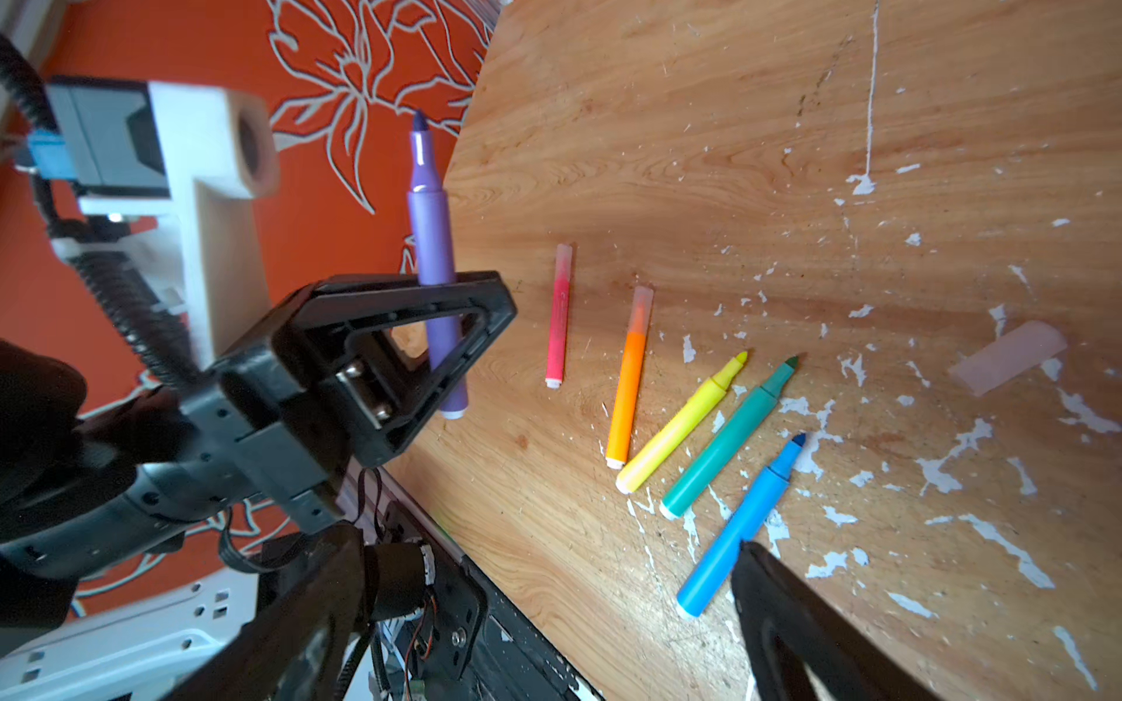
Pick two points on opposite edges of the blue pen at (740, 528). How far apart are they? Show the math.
True size ≈ 12.1 cm
Edge pixels: (683, 613), (805, 434)
Apparent size = √((805 - 683)² + (613 - 434)²) = 217 px
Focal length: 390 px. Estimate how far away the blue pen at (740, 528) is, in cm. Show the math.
Distance = focal length × true size / apparent size = 390 × 12.1 / 217 = 21.7 cm
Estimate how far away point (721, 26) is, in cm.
34.9
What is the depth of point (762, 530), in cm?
23.0
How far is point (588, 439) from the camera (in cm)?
32.6
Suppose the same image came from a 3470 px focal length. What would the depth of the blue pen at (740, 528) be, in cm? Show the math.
Distance = focal length × true size / apparent size = 3470 × 12.1 / 217 = 193.5 cm
